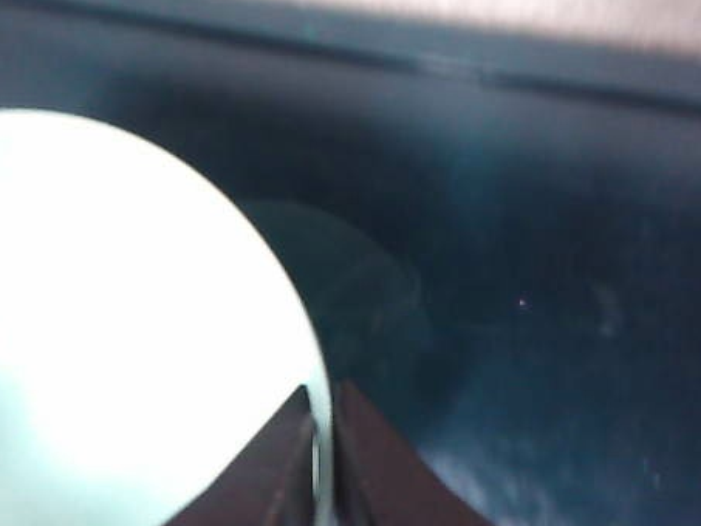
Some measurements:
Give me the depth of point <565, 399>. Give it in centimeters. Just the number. 15.5
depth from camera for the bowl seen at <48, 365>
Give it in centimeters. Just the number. 15.8
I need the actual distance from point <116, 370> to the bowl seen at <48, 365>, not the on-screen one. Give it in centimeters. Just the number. 1.6
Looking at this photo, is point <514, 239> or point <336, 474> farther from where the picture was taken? point <514, 239>
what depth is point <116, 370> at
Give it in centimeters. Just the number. 15.6
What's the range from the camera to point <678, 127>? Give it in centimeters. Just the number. 15.2
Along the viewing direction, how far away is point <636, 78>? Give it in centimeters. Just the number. 15.2
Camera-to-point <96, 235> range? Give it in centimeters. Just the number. 14.6
